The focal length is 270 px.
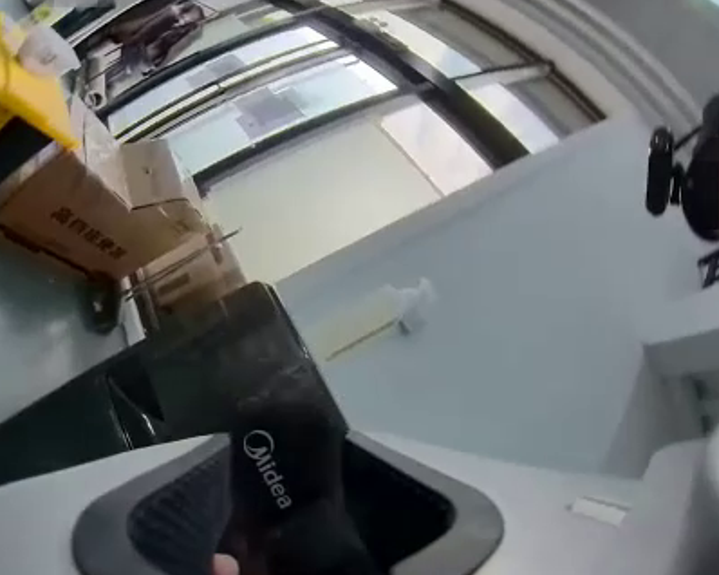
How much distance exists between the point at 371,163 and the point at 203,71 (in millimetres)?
1867

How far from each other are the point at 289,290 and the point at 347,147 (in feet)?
3.78

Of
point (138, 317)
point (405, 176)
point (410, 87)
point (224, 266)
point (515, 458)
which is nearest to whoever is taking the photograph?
point (515, 458)

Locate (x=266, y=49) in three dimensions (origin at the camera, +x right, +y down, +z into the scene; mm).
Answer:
(-710, -2221, 1978)

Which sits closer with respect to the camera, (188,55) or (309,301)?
(309,301)

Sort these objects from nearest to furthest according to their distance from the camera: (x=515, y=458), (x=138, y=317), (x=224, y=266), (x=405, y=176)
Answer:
(x=515, y=458)
(x=138, y=317)
(x=224, y=266)
(x=405, y=176)

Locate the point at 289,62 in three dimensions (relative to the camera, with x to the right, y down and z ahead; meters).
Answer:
(-0.455, -1.852, 1.839)

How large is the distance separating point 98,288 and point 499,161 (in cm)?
243.0

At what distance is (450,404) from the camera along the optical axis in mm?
946

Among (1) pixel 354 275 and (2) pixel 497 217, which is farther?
(2) pixel 497 217

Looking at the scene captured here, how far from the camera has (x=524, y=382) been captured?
100.5cm

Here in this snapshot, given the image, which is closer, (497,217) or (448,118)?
(497,217)

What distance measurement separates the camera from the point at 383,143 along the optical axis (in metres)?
1.70

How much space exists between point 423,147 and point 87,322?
7.002 ft

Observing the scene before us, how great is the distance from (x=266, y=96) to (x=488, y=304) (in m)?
1.99

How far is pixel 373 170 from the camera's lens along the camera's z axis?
1.62 meters

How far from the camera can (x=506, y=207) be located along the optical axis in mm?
1237

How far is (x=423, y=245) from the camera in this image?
1120 mm

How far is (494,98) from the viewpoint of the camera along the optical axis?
2.09m

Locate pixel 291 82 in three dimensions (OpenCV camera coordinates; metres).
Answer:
(-0.437, -1.608, 1.812)

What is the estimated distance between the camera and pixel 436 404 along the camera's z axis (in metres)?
0.94

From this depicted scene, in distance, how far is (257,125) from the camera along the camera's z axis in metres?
1.64

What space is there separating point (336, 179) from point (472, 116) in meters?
1.08
